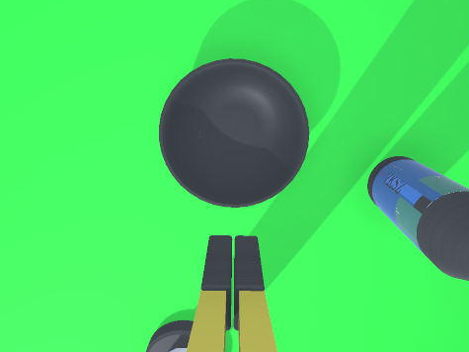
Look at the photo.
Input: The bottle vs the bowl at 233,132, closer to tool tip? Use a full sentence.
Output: Out of the bottle and the bowl, the TCP is closer to the bottle.
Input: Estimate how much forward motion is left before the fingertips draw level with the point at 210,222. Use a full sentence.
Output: The approach-axis offset between the TCP and the point at 210,222 is 261 mm.
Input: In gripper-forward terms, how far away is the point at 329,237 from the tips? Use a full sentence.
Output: Only counting the approach direction, the point at 329,237 is forward of the fingertip plane by 257 mm.
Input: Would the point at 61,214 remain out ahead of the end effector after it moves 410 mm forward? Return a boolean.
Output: False
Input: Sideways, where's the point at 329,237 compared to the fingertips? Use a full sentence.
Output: Measured left/right from the fingertips, the point at 329,237 sits 102 mm right.
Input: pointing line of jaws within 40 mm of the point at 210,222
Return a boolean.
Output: False
